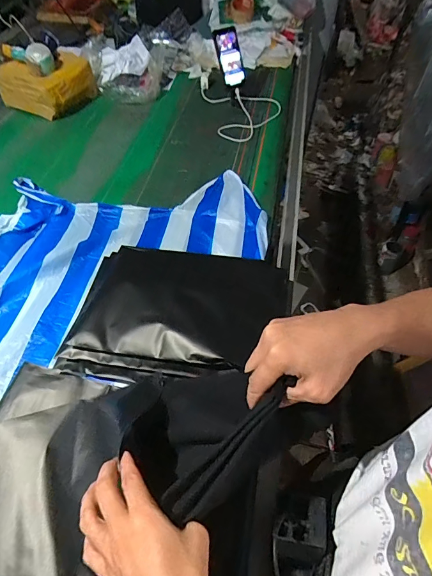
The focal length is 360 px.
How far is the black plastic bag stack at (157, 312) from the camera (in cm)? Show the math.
Opposite edges: (86, 298), (283, 316)
Physical span ≈ 35.6 cm
Span in pixels = sqrt((283 - 86)^2 + (316 - 298)^2) = 198 px
Distance from the camera = focal length * physical span / span in pixels = 360 * 35.6 / 198 = 64.7 cm
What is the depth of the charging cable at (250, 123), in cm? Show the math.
Opposite edges: (199, 89), (281, 112)
Physical span ≈ 27.5 cm
Span in pixels = sqrt((281 - 199)^2 + (112 - 89)^2) = 85 px
Distance from the camera = focal length * physical span / span in pixels = 360 * 27.5 / 85 = 116.5 cm
